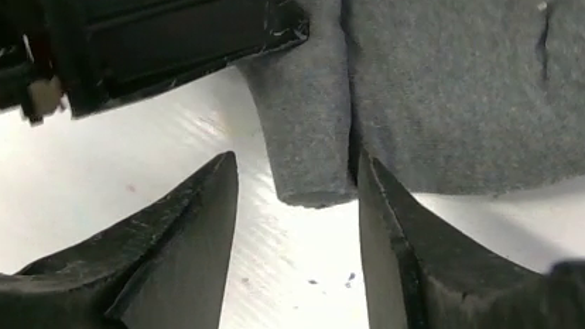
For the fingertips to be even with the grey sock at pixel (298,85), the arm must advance 50 millimeters.
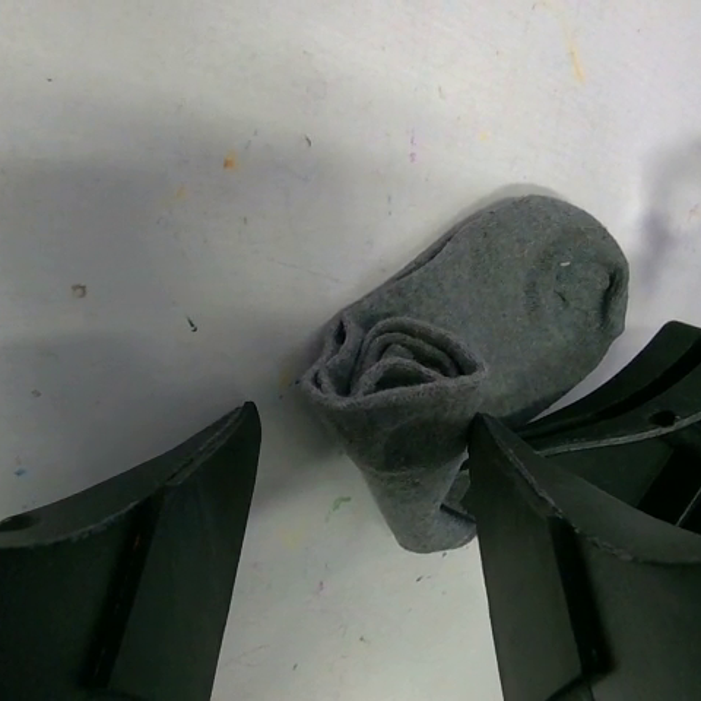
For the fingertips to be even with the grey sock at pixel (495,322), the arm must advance 58 millimeters.
